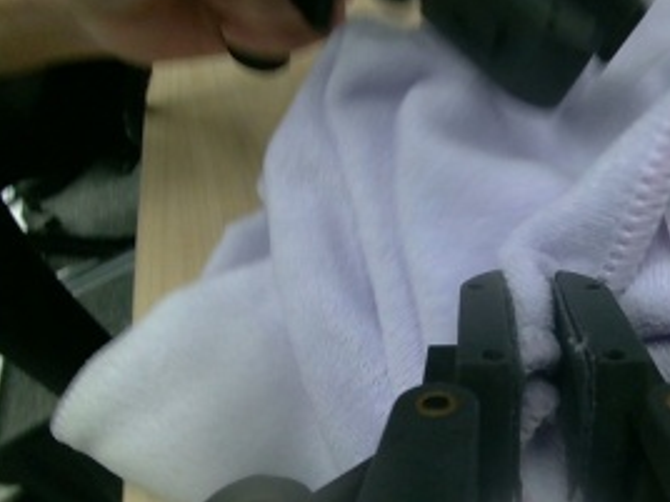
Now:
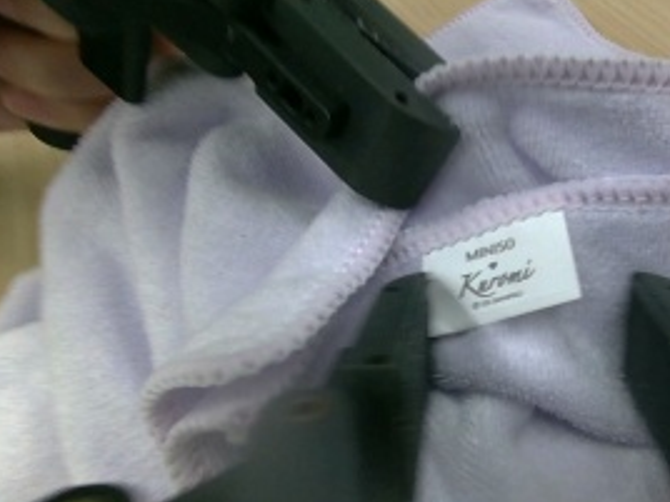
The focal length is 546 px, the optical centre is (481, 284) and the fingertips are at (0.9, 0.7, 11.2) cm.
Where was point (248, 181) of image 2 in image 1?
[456, 130]
